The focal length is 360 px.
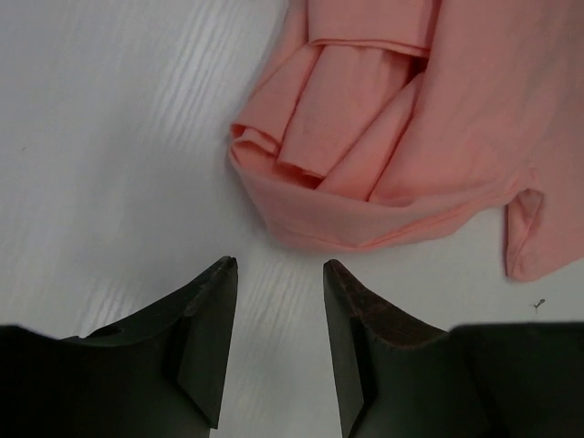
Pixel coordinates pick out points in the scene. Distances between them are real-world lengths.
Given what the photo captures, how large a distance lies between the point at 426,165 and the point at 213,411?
14.5cm

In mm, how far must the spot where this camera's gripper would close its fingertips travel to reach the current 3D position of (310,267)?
64

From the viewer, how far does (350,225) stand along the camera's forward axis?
0.172 m

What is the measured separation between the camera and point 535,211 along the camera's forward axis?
10.16 inches

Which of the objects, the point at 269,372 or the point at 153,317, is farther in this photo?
the point at 269,372

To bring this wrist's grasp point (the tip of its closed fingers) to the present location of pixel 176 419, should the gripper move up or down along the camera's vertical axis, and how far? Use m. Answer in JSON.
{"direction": "down", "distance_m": 0.024}

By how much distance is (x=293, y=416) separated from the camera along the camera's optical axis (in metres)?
0.215

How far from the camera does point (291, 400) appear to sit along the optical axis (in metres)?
0.214

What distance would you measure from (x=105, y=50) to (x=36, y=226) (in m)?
0.090

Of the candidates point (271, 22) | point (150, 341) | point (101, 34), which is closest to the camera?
point (150, 341)

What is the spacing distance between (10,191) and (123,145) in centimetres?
5.3

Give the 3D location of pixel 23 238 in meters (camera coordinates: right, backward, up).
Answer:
(-0.126, -0.164, -0.007)

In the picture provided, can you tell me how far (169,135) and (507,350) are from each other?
18.0 centimetres

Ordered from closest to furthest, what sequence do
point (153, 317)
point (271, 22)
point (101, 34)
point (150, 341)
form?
point (150, 341) → point (153, 317) → point (101, 34) → point (271, 22)

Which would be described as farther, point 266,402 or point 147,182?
point 266,402

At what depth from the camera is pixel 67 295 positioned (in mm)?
172

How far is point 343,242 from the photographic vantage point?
0.180 m

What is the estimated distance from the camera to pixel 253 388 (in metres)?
0.206

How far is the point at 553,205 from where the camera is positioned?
0.878 ft

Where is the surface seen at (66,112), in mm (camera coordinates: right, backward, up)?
(-107, -166, 52)

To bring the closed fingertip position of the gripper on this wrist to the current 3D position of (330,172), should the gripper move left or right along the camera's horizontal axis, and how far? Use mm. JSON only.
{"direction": "right", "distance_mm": 25}

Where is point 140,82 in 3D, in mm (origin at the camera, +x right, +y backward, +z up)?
(-76, -175, 70)

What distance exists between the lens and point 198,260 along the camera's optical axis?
0.625 ft

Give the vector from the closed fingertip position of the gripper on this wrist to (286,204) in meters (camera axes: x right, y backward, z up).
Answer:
(0.002, -0.023, 0.026)

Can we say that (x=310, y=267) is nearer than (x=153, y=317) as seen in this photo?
No

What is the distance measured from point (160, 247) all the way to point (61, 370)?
0.149 meters
